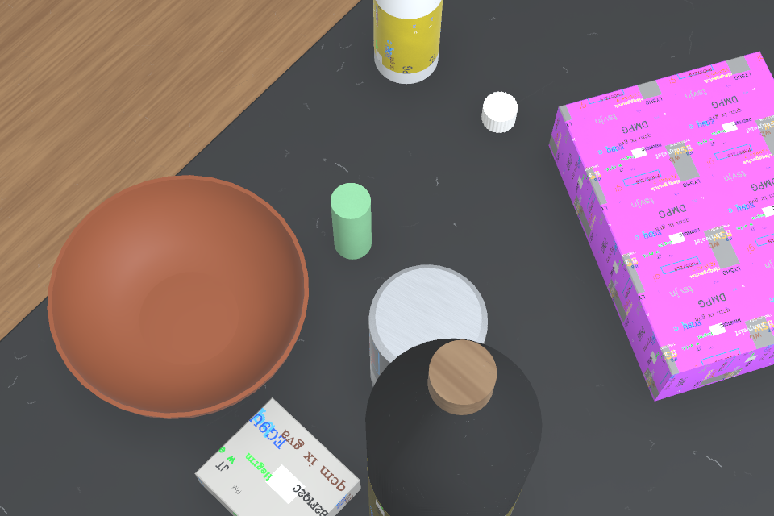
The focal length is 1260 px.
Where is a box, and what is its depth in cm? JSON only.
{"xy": [277, 470], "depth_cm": 82.5}
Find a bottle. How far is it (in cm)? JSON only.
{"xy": [450, 432], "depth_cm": 57.6}
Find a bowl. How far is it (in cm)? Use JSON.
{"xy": [178, 297], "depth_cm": 89.8}
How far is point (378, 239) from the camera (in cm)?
92.1
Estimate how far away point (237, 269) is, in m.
0.905
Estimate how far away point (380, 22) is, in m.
0.915
